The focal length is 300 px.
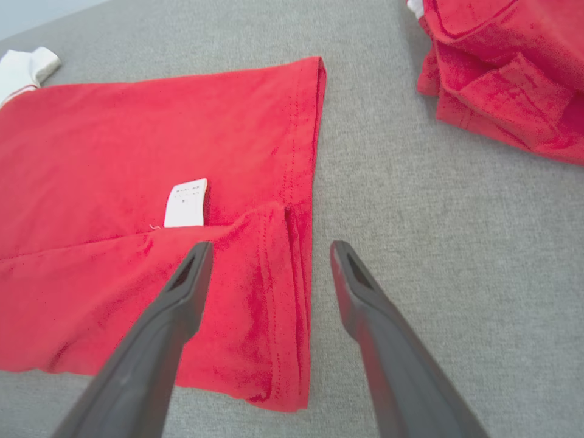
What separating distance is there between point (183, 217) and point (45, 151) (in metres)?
0.156

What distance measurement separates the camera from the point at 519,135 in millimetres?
148

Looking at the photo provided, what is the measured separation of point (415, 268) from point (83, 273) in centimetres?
20.0

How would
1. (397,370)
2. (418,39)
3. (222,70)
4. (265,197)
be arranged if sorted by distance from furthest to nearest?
(222,70) → (418,39) → (265,197) → (397,370)

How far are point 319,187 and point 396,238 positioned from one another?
0.053m

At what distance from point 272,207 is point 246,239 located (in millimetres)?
23

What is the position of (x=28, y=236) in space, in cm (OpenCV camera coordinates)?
(-19.4, 1.3, 20.7)

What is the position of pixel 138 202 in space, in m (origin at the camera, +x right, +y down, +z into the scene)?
(-0.105, -0.011, 0.199)

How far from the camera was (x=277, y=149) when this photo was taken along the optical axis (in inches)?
7.44

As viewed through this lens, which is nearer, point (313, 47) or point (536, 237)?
point (536, 237)

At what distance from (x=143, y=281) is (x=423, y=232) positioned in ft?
0.525

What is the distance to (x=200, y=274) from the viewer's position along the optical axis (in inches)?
3.55

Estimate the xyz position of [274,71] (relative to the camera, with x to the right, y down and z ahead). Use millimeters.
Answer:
(-12, -104, 209)

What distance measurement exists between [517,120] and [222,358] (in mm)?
190

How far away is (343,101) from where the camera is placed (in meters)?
0.196

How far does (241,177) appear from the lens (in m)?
0.188

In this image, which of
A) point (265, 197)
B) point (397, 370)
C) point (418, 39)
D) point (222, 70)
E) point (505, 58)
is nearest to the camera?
point (397, 370)

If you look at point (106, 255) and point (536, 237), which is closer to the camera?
point (536, 237)

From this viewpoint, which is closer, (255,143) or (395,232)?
(395,232)

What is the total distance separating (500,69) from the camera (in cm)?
13.3

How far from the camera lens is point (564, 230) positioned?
15.1cm

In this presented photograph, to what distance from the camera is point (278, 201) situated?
0.579 feet

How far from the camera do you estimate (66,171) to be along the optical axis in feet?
0.718
